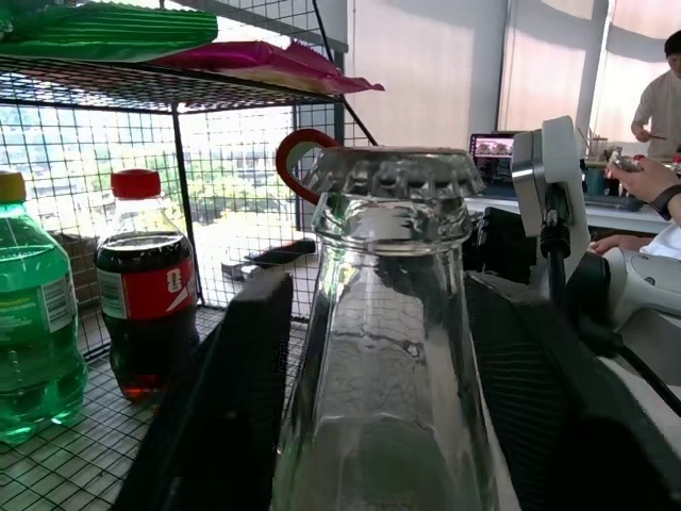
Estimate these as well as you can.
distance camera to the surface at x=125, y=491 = 61 millimetres.
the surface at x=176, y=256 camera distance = 285 millimetres.
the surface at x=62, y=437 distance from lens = 265 millimetres.
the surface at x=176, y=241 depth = 289 millimetres.
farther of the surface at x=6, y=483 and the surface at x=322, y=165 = The surface at x=6, y=483.
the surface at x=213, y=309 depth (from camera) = 459 millimetres.
